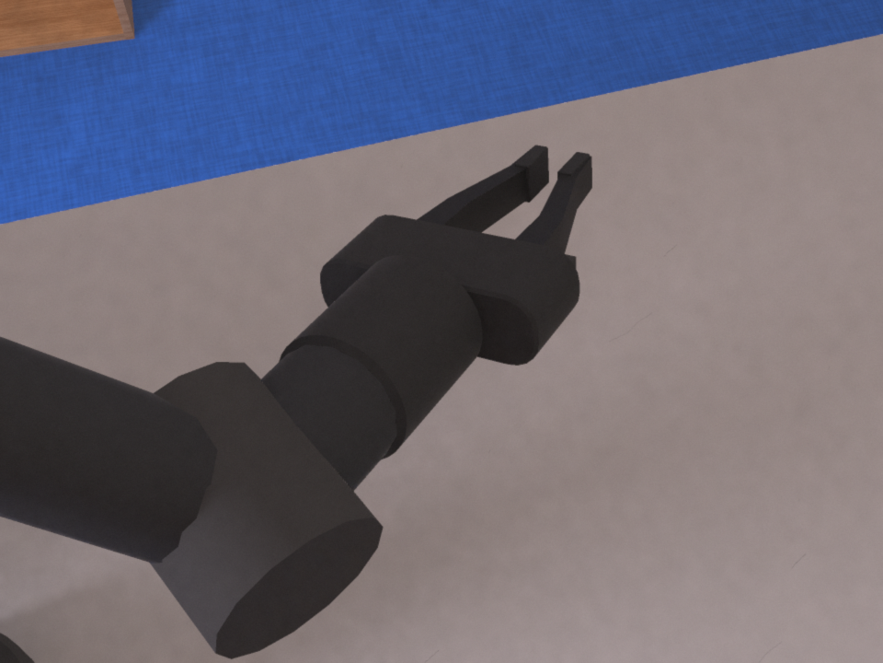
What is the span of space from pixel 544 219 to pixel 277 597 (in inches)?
9.83

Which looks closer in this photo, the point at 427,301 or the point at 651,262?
the point at 427,301

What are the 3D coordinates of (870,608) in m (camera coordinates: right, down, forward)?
(0.242, 0.156, 0.745)

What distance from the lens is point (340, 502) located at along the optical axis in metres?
0.471

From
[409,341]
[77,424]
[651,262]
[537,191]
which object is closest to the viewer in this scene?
[77,424]

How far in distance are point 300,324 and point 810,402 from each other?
1.050 ft

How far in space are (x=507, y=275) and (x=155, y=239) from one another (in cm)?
35.9

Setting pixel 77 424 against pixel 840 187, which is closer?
pixel 77 424

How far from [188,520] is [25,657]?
0.971ft

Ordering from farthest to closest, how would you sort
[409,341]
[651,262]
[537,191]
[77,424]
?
1. [651,262]
2. [537,191]
3. [409,341]
4. [77,424]

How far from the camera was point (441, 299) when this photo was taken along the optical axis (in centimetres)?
56.5

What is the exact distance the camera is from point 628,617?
29.26 inches

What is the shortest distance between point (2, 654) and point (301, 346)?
289 mm

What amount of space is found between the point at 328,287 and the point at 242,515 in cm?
18.5

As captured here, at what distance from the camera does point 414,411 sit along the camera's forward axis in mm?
541

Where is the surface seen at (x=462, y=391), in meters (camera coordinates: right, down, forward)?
(0.013, 0.037, 0.813)

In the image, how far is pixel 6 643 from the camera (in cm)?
70.5

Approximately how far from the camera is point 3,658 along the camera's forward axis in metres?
0.699

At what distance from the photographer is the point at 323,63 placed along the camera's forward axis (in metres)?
2.007

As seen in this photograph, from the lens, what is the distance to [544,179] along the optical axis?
2.330 ft

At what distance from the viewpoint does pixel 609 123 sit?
2.995 ft

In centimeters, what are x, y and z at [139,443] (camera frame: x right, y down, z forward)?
(-10.3, 3.8, 45.3)
